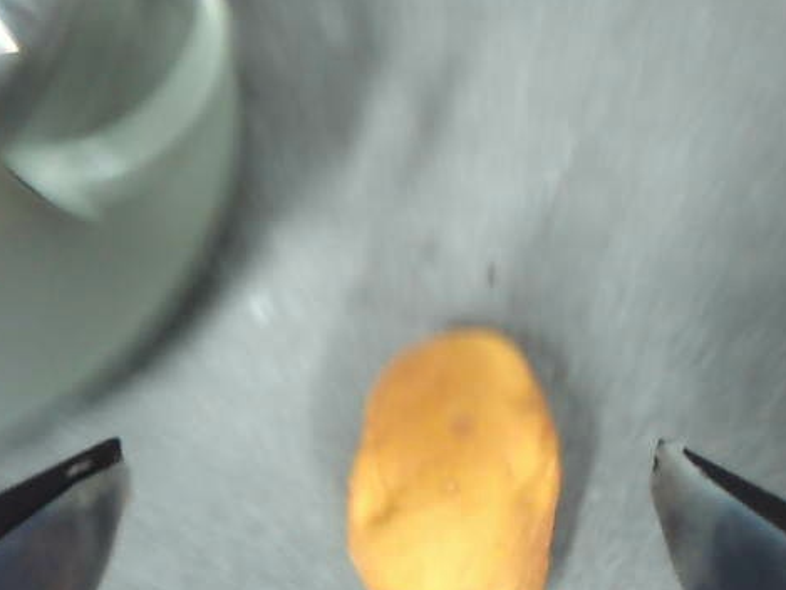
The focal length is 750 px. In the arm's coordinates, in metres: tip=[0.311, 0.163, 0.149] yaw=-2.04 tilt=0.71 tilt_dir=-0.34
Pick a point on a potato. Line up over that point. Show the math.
Potato: pixel (456, 491)
Where the gripper would land: (421, 497)
Error right in the image ≈ 0.009 m
Error up in the image ≈ 0.001 m
Image right, in the arm's axes = (cos(yaw), sin(yaw)) = (cos(-2.04), sin(-2.04)) = (-0.452, -0.892)
Image up, in the arm's axes = (-sin(yaw), cos(yaw)) = (0.892, -0.452)
Move = error right * image right + error up * image up = 0.009 * (-0.452, -0.892) + 0.001 * (0.892, -0.452) = (-0.003, -0.008) m
Target = tip + move = (0.311, 0.163) + (-0.003, -0.008) = (0.308, 0.155) m
Distance to move = sqrt((-0.003)^2 + (-0.008)^2) = 0.009 m
Lined up before the move (within 0.02 m)? 0.009 < 0.02, so yes
